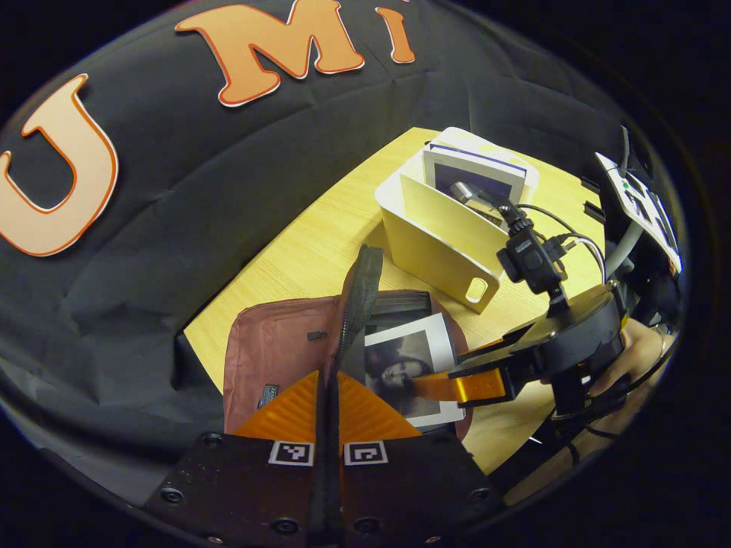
<question>Can you tell me which is farther away, the table located at [305, 251] or the schoolbag located at [275, 350]?</question>
<answer>The table</answer>
<question>Does the spot at [277, 390] lie farther from the camera than the spot at [218, 354]? Yes or no?</question>
<answer>No</answer>
<question>How far is the spot at [203, 361] from me, looking through this camera?</question>
<answer>About 46.1 centimetres</answer>
<question>What distance separates the spot at [237, 236] from the camera?</question>
<answer>About 48.6 centimetres</answer>
<question>In this photo, does the spot at [224, 309] lie less than 25 centimetres from the point the shot was taken from? Yes or no?</question>
<answer>No</answer>
<question>Which is more close to camera, the spot at [260, 270] or the spot at [301, 105]?</question>
<answer>The spot at [301, 105]</answer>
